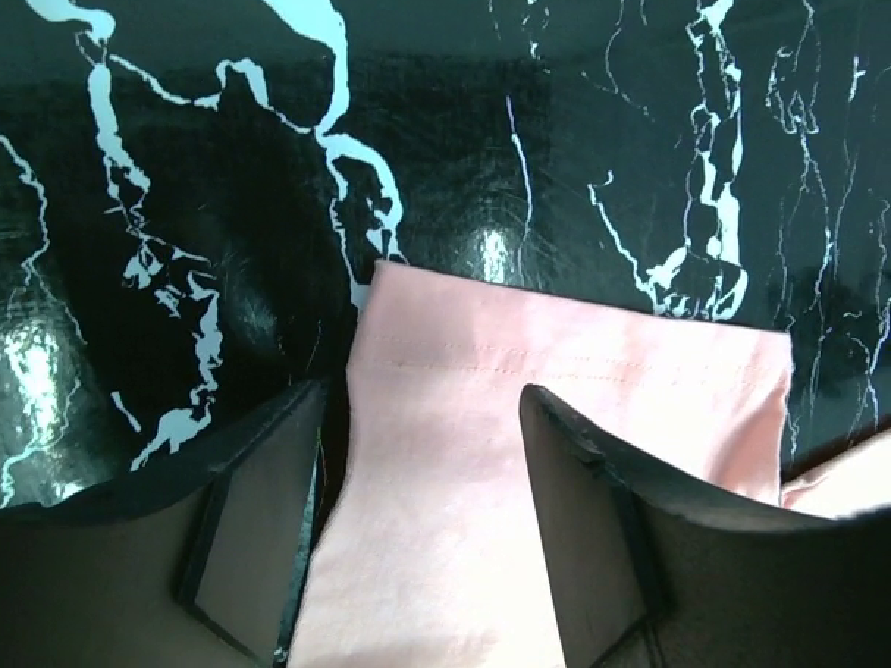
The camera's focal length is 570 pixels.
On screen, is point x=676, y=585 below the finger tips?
yes
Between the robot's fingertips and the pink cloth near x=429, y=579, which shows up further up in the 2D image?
the robot's fingertips
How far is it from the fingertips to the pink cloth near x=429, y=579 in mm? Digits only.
73
